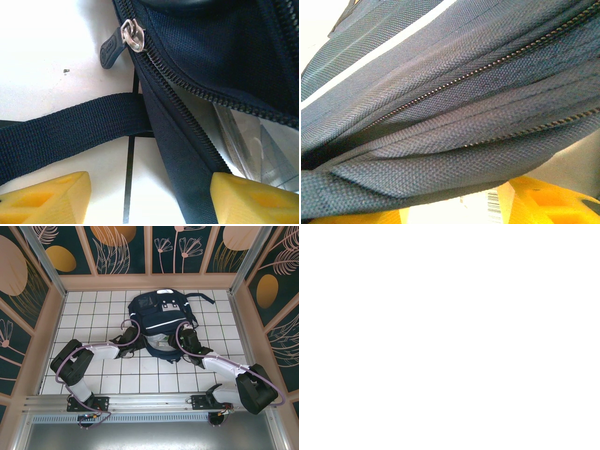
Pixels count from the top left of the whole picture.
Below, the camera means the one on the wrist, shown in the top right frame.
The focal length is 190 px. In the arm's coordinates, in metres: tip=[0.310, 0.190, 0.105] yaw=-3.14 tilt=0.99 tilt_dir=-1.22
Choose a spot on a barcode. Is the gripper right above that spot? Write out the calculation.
Barcode: pixel (493, 204)
Going straight down, the gripper lands at: (454, 181)
Gap right in the picture ≈ -0.005 m, after correcting for the viewing angle (in raw pixels, the point is right of the landing spot)
Gap up in the picture ≈ -0.013 m
Picture right, in the arm's axes = (cos(yaw), sin(yaw)) = (cos(-3.14), sin(-3.14)) = (-1.000, -0.002)
Picture up, in the arm's axes = (-sin(yaw), cos(yaw)) = (0.002, -1.000)
Move = gap right * picture right + gap up * picture up = -0.005 * (-1.000, -0.002) + (-0.013) * (0.002, -1.000) = (0.005, 0.013) m
Target = tip + move = (0.310, 0.190) + (0.005, 0.013) = (0.315, 0.203) m
Distance to move = sqrt(0.005^2 + 0.013^2) = 0.014 m
Lined up (within 0.02 m)? 0.014 < 0.02, so yes
